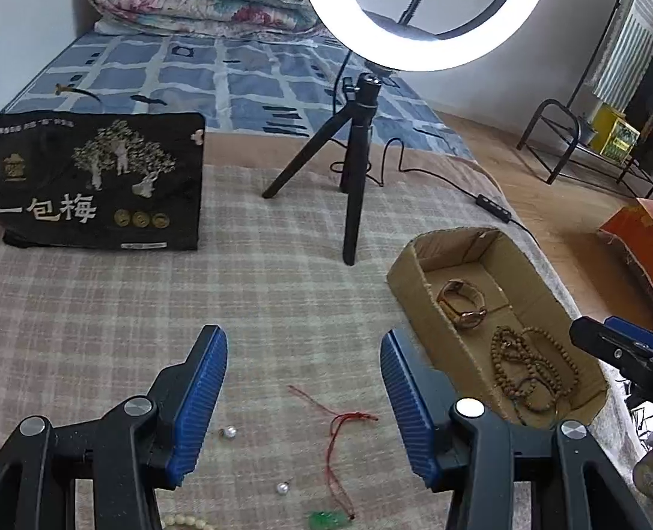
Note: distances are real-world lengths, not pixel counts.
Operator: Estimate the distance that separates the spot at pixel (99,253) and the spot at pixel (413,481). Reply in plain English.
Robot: Close to 366 millimeters.
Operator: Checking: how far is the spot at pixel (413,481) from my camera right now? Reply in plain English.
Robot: 269 millimeters, roughly.
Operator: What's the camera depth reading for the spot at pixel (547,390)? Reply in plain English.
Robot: I'd estimate 358 millimeters.
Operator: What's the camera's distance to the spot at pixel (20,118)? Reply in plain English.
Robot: Approximately 218 millimeters.
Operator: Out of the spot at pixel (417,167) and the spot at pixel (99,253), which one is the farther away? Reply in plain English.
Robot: The spot at pixel (417,167) lies farther out.
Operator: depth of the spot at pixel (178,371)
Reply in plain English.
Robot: The camera is 90 millimeters from the spot at pixel (178,371).
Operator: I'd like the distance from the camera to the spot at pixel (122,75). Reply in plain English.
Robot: It's 618 millimeters away.
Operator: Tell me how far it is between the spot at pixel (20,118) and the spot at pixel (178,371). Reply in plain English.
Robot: Approximately 299 millimeters.
